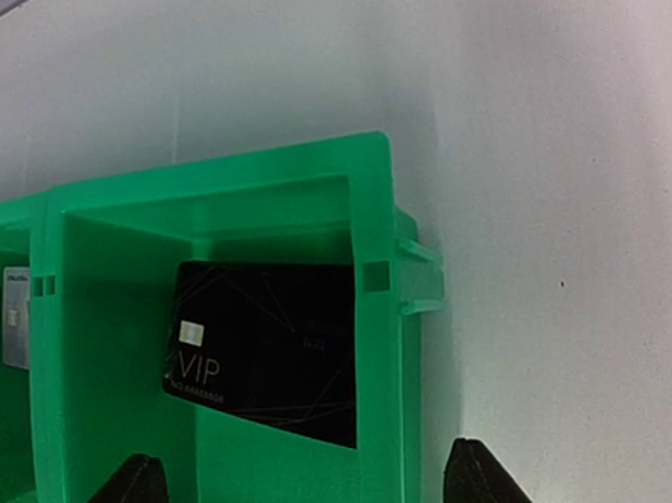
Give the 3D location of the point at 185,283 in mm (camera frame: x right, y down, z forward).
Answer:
(-58, 13, 198)

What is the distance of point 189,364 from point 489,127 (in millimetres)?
146

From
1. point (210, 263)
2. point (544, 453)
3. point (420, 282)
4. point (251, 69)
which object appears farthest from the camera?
point (251, 69)

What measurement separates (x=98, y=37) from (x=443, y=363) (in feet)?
0.863

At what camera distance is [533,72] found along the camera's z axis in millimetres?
185

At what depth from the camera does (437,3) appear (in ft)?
0.661

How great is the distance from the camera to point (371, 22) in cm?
21.2

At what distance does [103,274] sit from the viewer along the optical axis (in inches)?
6.89

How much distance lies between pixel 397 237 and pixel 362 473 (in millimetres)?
56

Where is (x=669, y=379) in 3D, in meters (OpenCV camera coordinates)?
(0.118, 0.047, 0.158)

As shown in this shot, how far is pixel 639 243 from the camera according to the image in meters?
0.167

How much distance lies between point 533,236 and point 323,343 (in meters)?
0.083

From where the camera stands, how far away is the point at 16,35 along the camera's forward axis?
1.033 feet

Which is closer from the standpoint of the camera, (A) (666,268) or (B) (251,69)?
(A) (666,268)

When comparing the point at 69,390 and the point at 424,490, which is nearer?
the point at 69,390

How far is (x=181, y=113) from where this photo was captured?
0.244 metres

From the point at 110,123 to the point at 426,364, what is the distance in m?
0.204

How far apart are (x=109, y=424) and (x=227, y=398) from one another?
0.045 metres

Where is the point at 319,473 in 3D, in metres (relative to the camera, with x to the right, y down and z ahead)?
(-0.006, 0.089, 0.198)

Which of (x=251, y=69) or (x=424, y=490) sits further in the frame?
(x=251, y=69)

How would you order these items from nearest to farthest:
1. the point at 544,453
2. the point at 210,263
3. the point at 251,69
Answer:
the point at 544,453, the point at 210,263, the point at 251,69

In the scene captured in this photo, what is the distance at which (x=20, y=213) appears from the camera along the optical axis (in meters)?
0.169

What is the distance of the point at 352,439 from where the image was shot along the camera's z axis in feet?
0.554
